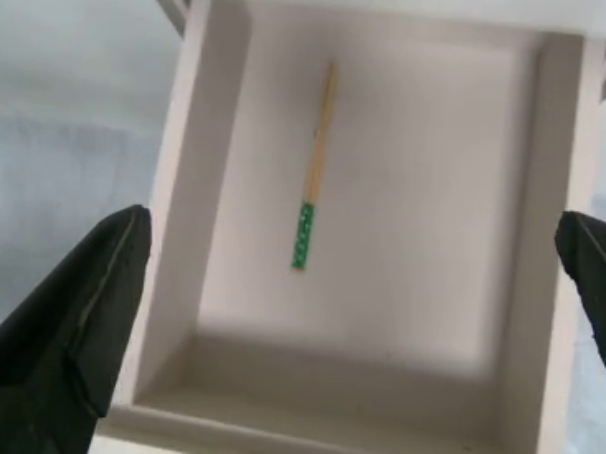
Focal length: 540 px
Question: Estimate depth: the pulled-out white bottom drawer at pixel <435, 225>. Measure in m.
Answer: Around 0.579 m

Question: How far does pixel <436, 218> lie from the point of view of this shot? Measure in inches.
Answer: Around 22.8 in

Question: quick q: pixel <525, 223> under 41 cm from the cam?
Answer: Nope

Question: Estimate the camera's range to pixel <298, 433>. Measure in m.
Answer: Around 0.415 m

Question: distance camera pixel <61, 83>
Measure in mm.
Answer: Around 693 mm

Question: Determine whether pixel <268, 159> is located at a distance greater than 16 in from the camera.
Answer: Yep

